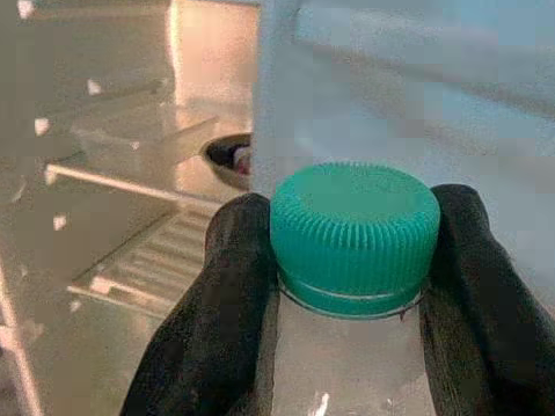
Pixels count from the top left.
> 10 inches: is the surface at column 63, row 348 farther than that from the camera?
Yes
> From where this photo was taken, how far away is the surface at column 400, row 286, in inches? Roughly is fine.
Its depth is about 3 inches.
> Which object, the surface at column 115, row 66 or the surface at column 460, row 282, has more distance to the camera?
The surface at column 115, row 66, I'd say.
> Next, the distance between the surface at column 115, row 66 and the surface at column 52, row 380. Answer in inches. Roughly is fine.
Approximately 16 inches.
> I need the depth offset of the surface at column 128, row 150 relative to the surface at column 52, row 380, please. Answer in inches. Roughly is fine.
-5 inches, approximately.
